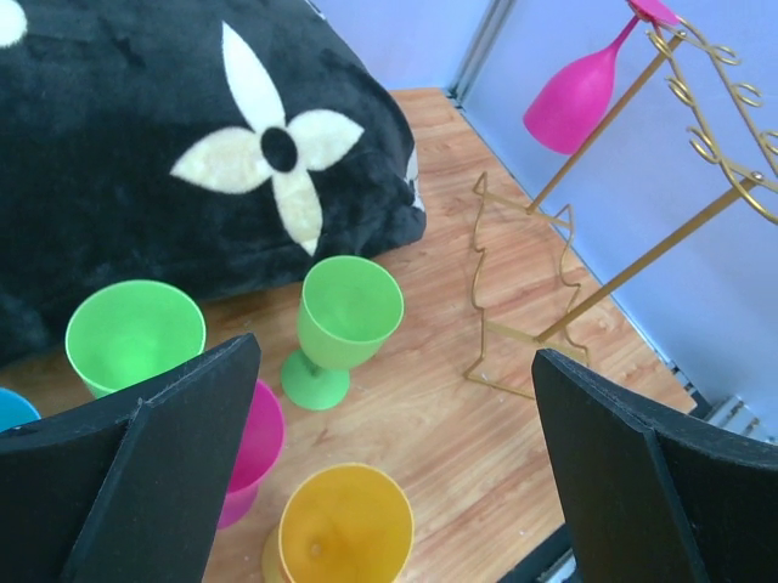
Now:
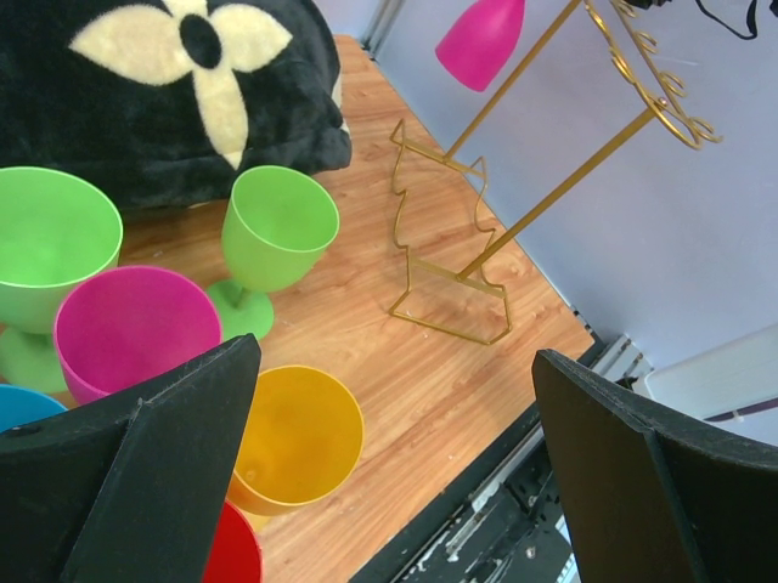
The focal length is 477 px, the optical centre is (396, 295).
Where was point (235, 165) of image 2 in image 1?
[311, 252]
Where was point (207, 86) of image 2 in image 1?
[284, 188]
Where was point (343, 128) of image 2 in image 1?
[415, 204]
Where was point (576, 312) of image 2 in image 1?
[676, 369]
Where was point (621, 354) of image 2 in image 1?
[732, 417]
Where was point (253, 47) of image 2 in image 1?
[326, 147]
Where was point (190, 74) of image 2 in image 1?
[269, 179]
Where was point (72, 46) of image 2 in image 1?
[172, 172]
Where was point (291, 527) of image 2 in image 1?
out of view
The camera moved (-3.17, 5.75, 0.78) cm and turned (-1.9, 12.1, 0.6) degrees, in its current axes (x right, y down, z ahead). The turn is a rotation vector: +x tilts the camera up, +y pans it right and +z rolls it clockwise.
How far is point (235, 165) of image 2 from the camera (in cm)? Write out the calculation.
Match in image 1: (311, 252)
Lens distortion: small
Corrected for the turn = (311, 252) rotated by (1.9, -12.1, -0.6) degrees = (200, 234)
Parallax in y = 234 - 165 = 69 px
Pixels from centre = 234 - 295 = -61 px
Depth = (focal length · move down - pixels from centre · move ahead) / parallax = (477 · 5.75 - (-61) · 0.78) / 69 = (2742.75 - (-47.58)) / 69 = 2790.33 / 69 = 40.4 cm
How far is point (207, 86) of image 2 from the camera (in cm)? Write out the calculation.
Match in image 1: (284, 188)
Lens distortion: small
Corrected for the turn = (284, 188) rotated by (1.9, -12.1, -0.6) degrees = (168, 164)
Parallax in y = 164 - 86 = 78 px
Pixels from centre = 164 - 295 = -131 px
Depth = (focal length · move down - pixels from centre · move ahead) / parallax = (477 · 5.75 - (-131) · 0.78) / 78 = (2742.75 - (-102.18)) / 78 = 2844.93 / 78 = 36.5 cm
